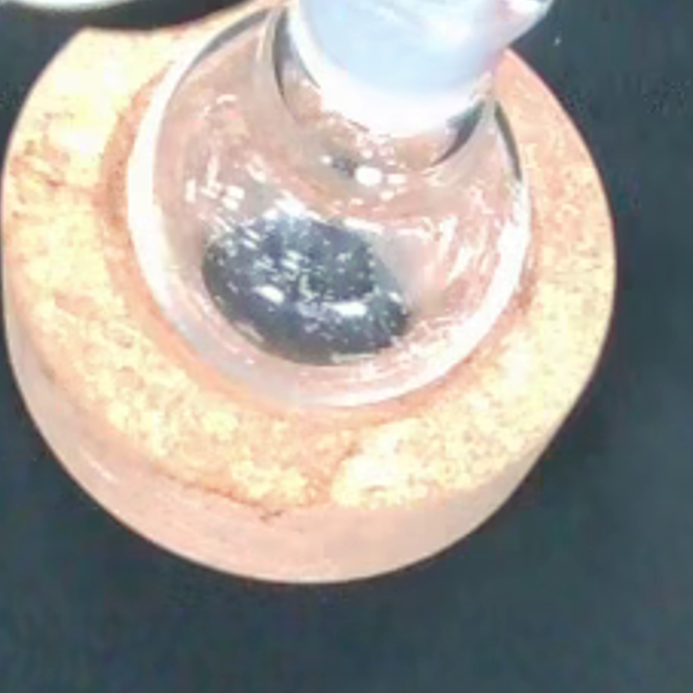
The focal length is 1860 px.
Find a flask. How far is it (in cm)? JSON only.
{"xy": [334, 239], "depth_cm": 22.5}
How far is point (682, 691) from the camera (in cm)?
26.5
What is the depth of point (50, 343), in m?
0.226
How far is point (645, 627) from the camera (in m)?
0.266
